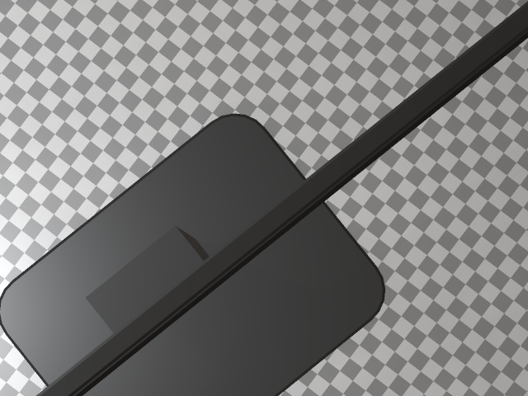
[request] depth of the point at 101,224
Give it in inches.
[reply] 38.2
[request] Depth estimate for the point at 171,377, please. Give it in inches.
[reply] 38.0
[request] Distance, the point at 55,323 to the point at 58,33? Give it in inches.
[reply] 7.7
[request] Given 70 in, is the point at 58,33 nearer the camera than that?
[reply] Yes
